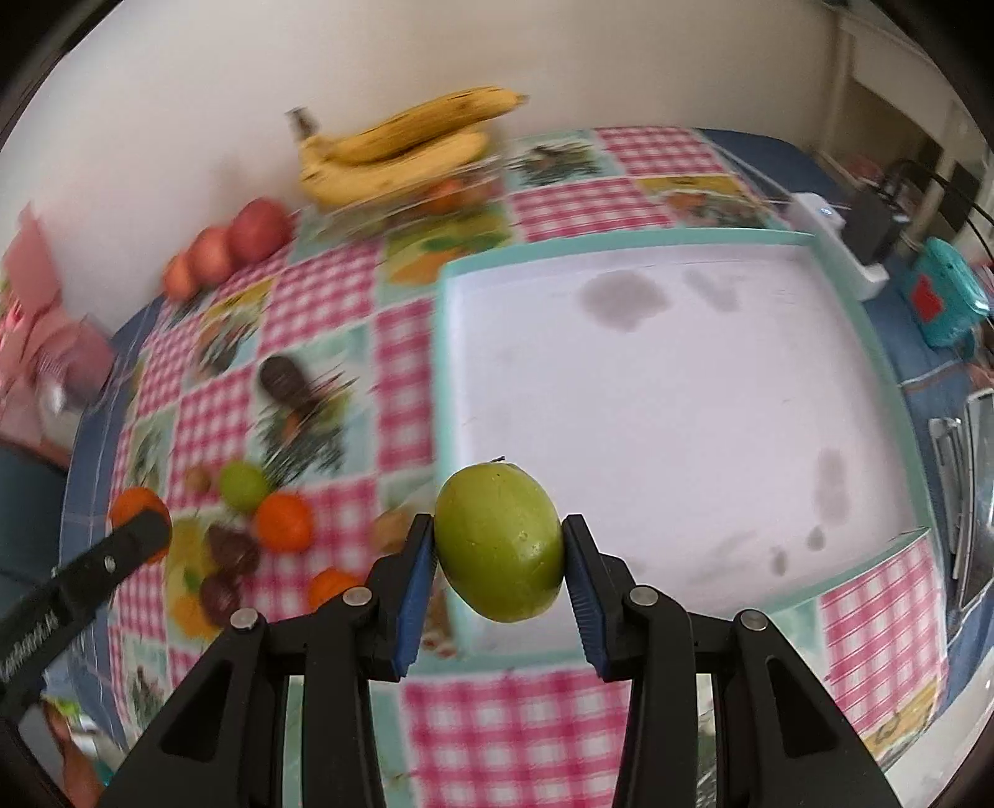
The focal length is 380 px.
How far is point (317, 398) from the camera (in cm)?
25.4
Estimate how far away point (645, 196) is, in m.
0.275
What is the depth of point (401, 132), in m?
0.250
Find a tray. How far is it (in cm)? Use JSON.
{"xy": [695, 391], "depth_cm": 19.7}
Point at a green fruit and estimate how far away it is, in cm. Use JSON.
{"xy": [498, 537], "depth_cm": 9.4}
